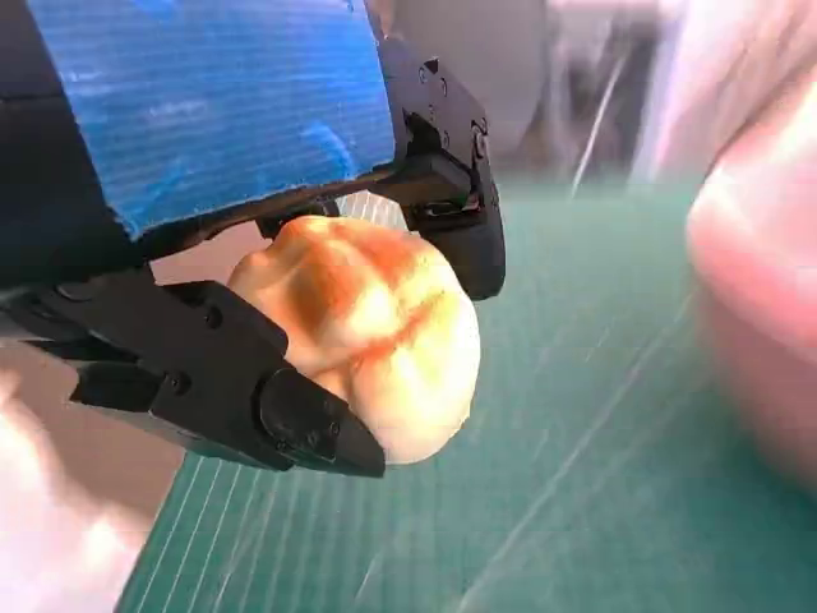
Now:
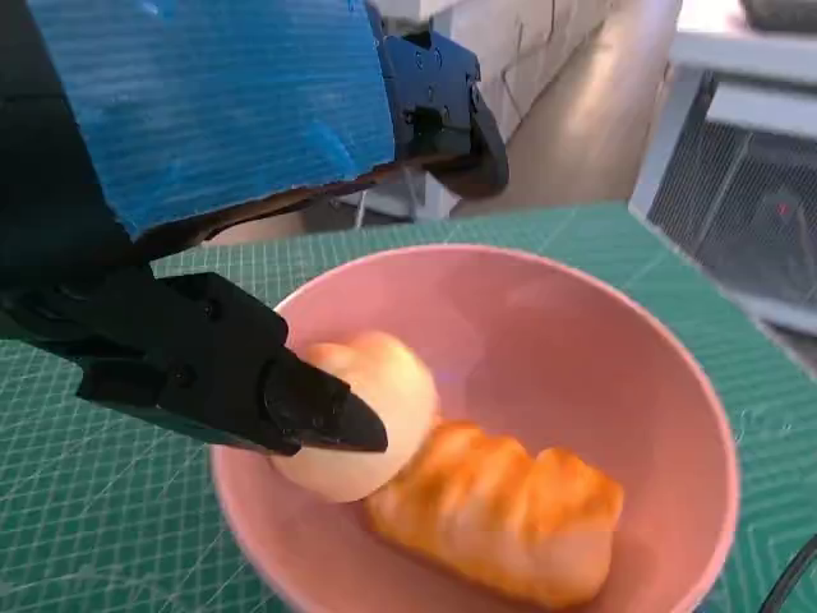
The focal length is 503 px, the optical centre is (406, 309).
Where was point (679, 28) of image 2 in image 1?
out of view
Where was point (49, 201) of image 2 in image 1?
on the gripper
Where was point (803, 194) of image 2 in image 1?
out of view
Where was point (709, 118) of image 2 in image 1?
out of view
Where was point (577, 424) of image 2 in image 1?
out of view
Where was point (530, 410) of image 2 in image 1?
out of view
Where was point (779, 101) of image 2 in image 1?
out of view
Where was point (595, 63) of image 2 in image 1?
out of view
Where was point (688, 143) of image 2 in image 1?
out of view
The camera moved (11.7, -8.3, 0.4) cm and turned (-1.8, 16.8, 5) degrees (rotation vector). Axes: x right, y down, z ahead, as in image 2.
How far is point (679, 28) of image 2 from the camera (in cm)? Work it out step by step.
In image 1: out of view, so can't triangulate
Estimated depth ≈ 80.6 cm
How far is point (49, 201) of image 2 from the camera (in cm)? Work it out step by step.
In image 1: it moves with the camera, so can't triangulate
Estimated depth ≈ 4.9 cm
